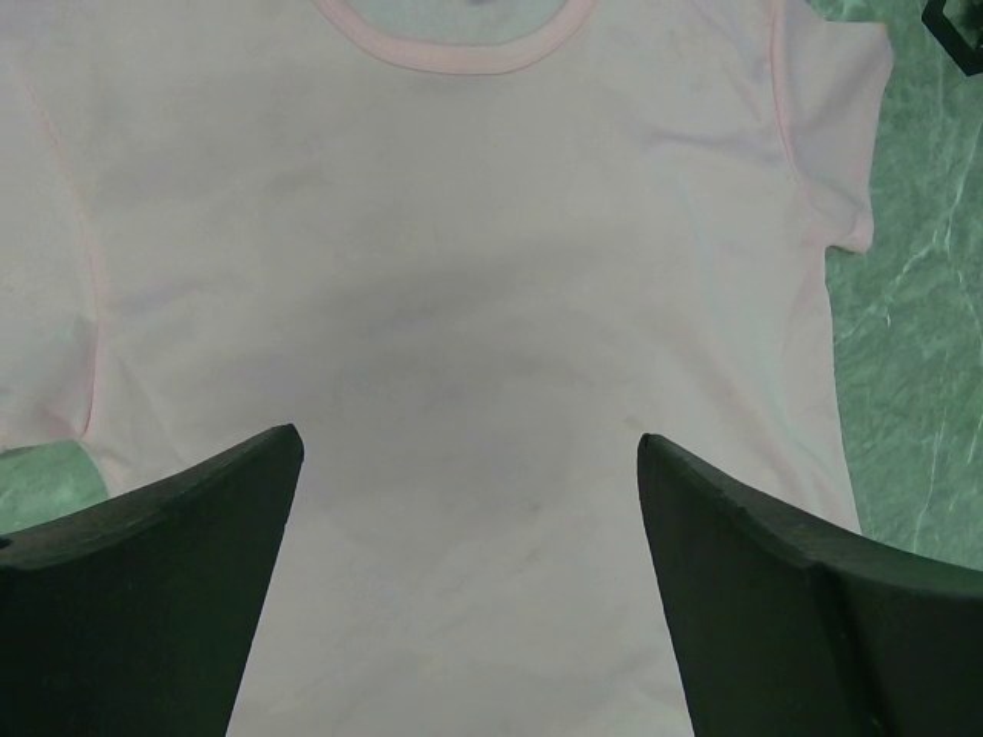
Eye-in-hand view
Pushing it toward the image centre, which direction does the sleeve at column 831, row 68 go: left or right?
Left.
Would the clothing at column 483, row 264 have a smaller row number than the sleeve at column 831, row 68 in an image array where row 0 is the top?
No.
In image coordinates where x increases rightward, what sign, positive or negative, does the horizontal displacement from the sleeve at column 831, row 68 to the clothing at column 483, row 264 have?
Negative.
